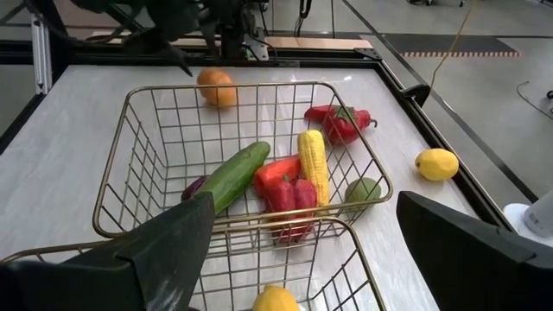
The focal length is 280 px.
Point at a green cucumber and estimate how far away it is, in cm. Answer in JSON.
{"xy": [227, 182], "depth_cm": 36.7}
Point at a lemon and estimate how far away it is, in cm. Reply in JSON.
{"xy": [436, 162], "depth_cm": 44.2}
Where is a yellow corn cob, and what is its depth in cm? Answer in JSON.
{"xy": [309, 138], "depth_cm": 40.2}
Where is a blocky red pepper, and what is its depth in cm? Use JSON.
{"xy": [331, 115], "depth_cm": 47.7}
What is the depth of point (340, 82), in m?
0.663
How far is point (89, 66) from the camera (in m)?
0.612
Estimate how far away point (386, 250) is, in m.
0.371
